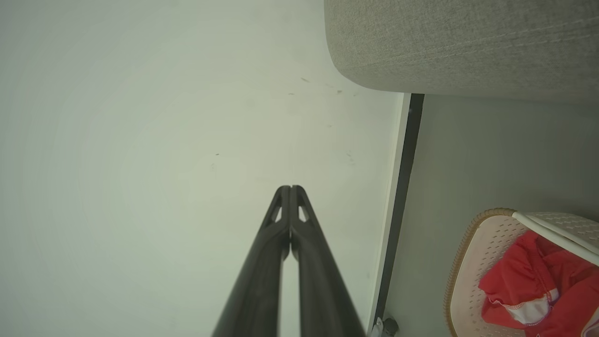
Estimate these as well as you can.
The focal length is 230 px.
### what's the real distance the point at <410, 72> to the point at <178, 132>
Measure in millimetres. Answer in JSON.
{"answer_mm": 546}

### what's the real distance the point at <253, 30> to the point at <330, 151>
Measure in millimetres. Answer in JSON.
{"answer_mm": 349}

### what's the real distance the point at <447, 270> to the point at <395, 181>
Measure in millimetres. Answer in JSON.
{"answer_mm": 283}

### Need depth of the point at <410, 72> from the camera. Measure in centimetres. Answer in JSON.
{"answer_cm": 24.5}

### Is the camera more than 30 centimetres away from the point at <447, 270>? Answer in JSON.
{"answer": true}

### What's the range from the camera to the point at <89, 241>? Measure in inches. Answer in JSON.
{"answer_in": 26.0}

